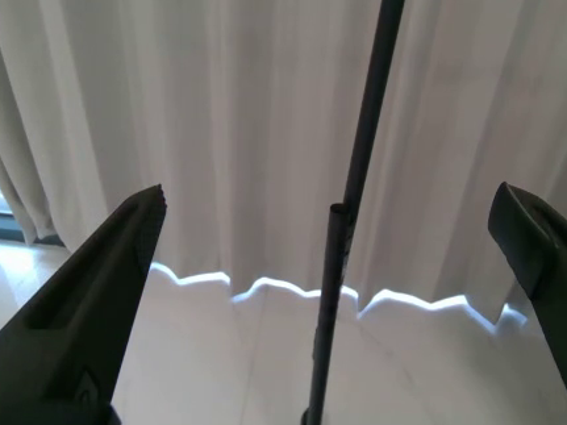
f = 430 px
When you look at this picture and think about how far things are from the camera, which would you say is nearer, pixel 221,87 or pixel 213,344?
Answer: Pixel 221,87.
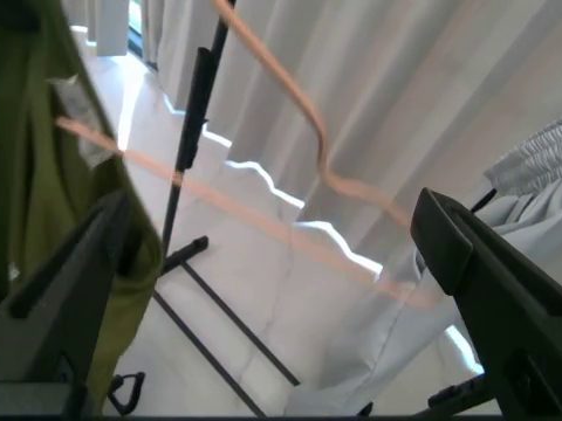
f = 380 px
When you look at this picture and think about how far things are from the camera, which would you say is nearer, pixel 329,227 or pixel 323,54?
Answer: Pixel 323,54.
